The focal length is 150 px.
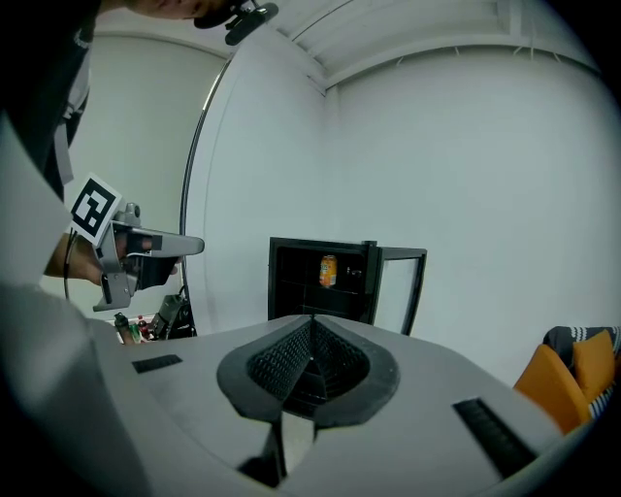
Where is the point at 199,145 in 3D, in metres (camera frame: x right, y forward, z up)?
(-0.615, 0.598, 0.552)

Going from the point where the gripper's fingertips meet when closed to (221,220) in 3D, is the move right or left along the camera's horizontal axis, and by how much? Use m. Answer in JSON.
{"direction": "left", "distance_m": 0.508}

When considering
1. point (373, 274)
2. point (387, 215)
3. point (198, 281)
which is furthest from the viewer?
point (387, 215)

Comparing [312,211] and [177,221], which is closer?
[177,221]

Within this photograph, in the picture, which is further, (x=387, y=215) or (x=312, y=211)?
(x=312, y=211)

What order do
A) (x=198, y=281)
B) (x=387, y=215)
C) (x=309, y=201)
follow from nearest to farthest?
(x=198, y=281) → (x=387, y=215) → (x=309, y=201)

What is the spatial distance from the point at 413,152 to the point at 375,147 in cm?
32.4

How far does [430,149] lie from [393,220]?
60.4cm

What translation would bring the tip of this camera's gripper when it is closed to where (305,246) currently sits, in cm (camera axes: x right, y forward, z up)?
(-1.3, 40.0, 4.9)

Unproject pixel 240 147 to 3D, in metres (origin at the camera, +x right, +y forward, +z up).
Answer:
(-0.449, 0.777, 0.624)

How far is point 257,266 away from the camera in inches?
37.60

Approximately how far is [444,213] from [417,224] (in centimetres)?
20.2

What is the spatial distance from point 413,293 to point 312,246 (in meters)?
0.513

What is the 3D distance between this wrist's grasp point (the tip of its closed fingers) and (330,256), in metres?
0.442

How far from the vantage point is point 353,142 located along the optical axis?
114.6 cm

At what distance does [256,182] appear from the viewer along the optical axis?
2.935 ft

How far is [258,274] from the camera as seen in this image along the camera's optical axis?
37.90 inches

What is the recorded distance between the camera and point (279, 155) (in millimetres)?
993

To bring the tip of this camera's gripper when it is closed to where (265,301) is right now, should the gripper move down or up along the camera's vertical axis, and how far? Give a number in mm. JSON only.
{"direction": "down", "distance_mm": 362}

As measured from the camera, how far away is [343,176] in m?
1.238

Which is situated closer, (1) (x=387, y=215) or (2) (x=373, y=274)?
(2) (x=373, y=274)

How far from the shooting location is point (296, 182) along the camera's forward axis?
113.0 cm

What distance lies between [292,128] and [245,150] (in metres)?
0.514

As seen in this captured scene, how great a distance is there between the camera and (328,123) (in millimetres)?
1263

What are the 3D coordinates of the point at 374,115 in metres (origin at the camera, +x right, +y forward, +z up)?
(0.560, 0.985, 1.142)

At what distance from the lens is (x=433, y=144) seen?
0.730 meters

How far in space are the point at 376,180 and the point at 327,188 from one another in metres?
0.467
